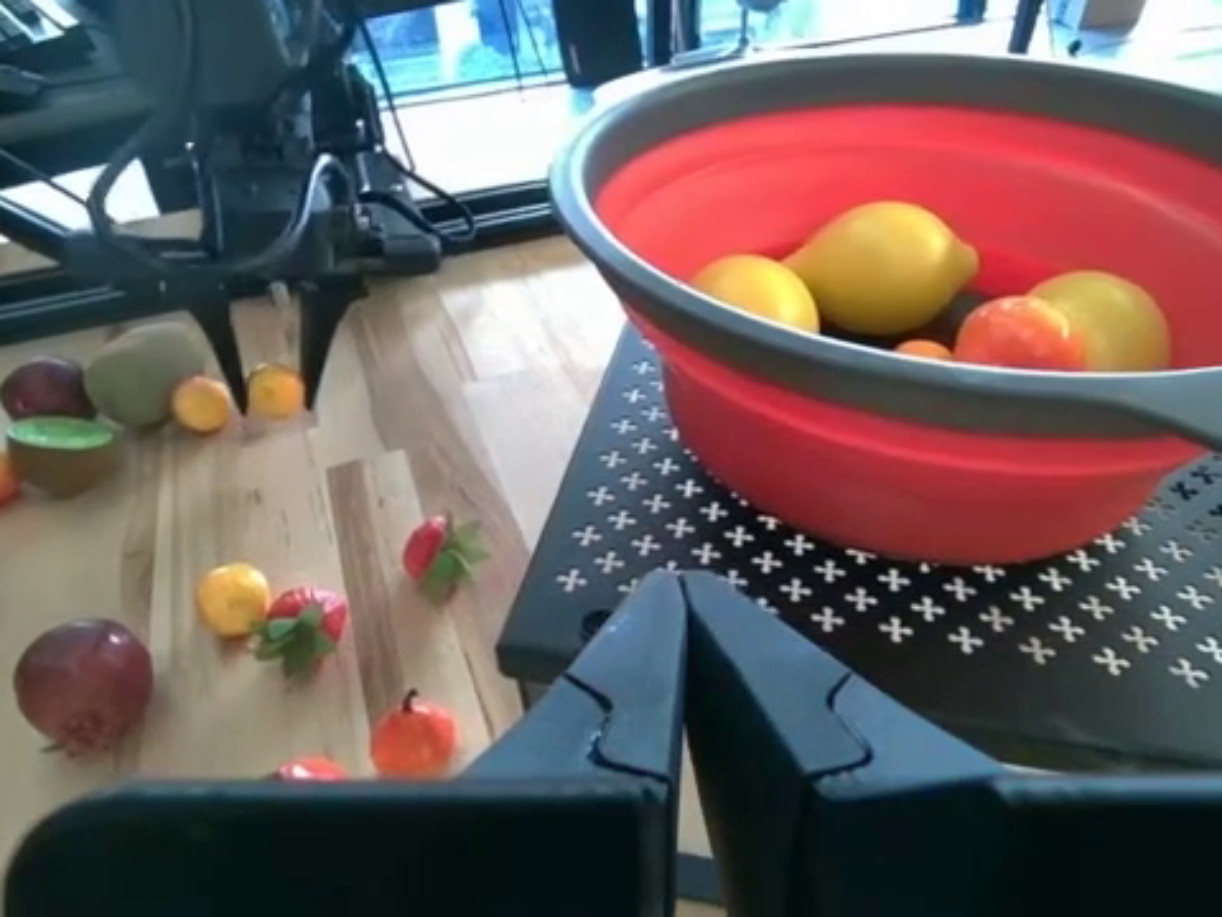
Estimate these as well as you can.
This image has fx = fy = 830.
the small orange fruit at (230, 597) span across: 1.2 inches.
